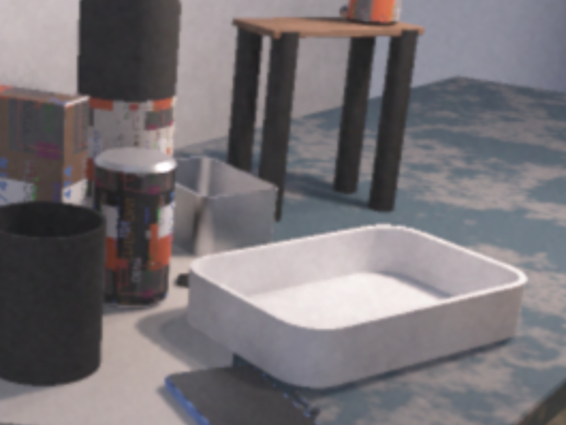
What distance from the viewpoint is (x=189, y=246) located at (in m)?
1.014

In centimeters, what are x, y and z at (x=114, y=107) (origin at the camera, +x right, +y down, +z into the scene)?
(-14.2, -8.9, 90.0)

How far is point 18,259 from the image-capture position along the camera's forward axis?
27.28 inches

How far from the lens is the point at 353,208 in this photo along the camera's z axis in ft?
3.959

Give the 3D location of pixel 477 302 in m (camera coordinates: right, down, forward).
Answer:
(0.145, 0.069, 0.852)

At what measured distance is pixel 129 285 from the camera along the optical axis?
33.71 inches

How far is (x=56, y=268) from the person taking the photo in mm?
698

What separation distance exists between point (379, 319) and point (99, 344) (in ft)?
0.657

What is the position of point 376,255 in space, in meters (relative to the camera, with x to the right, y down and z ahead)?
(0.083, 0.039, 1.001)

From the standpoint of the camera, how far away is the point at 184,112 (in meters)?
1.789

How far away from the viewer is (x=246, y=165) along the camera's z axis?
1180 millimetres

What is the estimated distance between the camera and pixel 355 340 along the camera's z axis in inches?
30.49

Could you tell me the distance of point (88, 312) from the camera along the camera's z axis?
725 millimetres
